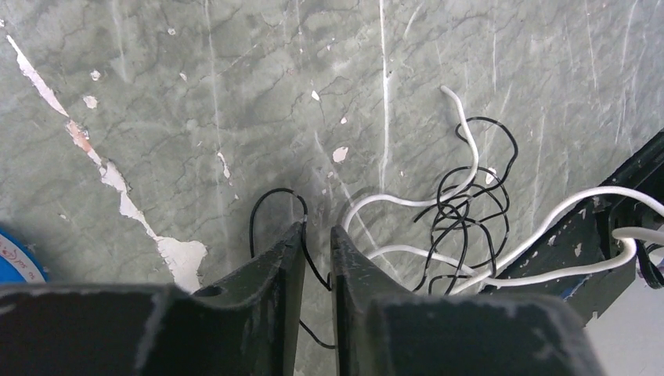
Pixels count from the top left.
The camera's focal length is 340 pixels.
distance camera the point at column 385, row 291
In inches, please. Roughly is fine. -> 3 in
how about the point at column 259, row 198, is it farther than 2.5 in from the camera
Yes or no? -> Yes
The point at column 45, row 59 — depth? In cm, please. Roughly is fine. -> 10 cm
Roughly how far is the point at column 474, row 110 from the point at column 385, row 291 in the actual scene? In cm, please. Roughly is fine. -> 15 cm
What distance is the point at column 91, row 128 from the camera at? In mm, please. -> 112 mm
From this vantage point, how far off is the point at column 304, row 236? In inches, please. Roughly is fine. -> 6 in
